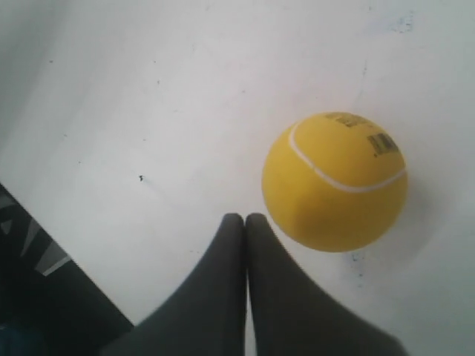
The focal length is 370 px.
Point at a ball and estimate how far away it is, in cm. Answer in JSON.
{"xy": [335, 176], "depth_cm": 14.0}
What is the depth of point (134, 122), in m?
0.222
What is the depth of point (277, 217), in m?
0.156
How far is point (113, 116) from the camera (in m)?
0.227
